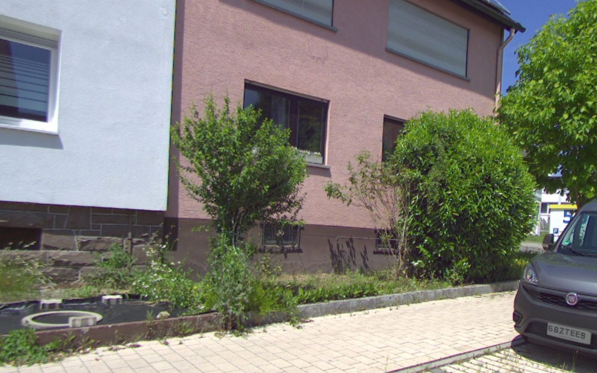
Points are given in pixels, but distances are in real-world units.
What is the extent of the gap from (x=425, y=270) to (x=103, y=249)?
5.24 metres

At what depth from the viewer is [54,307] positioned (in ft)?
21.0

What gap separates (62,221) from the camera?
7534mm

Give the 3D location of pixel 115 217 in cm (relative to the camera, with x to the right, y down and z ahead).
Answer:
(-283, 47, 791)

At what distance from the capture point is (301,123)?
10.4m

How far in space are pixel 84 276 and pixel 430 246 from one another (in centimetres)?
590

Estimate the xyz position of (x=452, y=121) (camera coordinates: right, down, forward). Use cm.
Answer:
(292, -118, 914)

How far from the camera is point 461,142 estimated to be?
905 centimetres

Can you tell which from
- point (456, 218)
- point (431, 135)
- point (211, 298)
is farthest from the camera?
point (431, 135)

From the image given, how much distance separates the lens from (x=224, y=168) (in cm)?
695

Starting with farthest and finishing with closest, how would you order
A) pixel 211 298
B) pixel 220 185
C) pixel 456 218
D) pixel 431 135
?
pixel 431 135 → pixel 456 218 → pixel 220 185 → pixel 211 298

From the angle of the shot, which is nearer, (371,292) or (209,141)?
(209,141)

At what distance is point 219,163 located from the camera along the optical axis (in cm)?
641

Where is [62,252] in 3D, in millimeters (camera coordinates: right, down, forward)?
(-3417, 935, 7476)

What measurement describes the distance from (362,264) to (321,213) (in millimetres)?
1474

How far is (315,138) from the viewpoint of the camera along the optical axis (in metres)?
10.6

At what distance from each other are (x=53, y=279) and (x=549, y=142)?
11291mm

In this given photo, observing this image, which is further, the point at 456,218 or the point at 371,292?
the point at 456,218

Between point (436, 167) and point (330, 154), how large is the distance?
2.44 m

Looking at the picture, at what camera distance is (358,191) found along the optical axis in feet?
31.4

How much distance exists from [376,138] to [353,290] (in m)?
4.85

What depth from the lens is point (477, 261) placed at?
8.86 m

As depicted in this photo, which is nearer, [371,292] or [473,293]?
[371,292]
